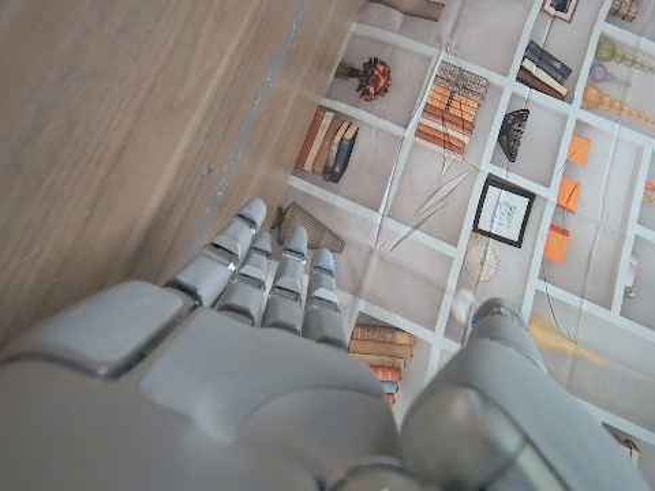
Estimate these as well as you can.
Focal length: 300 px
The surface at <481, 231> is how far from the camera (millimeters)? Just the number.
586
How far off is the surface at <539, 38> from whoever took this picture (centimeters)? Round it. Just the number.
69
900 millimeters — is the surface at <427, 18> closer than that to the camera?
Yes.
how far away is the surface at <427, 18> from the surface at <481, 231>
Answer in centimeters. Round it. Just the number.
43
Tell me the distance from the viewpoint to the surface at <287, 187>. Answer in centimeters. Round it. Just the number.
56
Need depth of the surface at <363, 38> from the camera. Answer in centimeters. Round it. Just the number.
65
